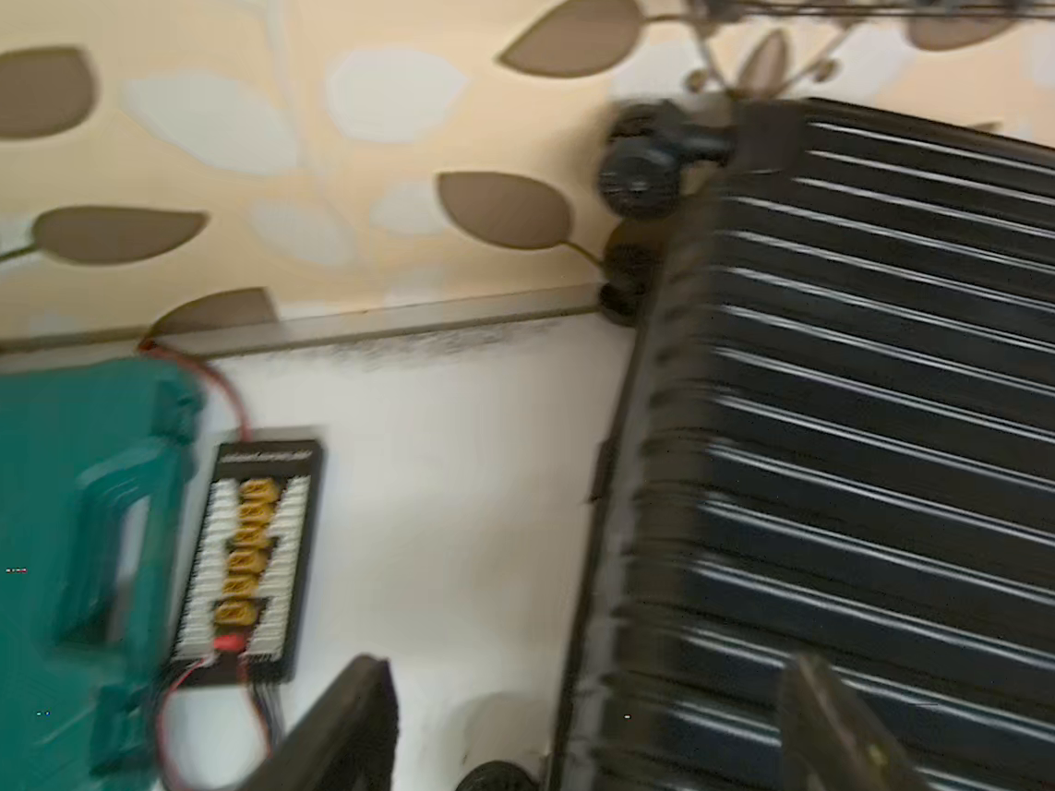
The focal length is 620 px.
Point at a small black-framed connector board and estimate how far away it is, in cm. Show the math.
Pixel: (255, 535)
Endpoints: (196, 547), (307, 563)
Size in the image = √((307 - 196)² + (563 - 547)²) = 112 px
Actual size ≈ 6.7 cm
Distance = focal length · actual size / size in the image = 620 · 6.7 / 112 = 37.1 cm
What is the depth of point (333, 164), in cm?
38.3
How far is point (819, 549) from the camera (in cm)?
21.5
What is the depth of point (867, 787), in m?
0.068
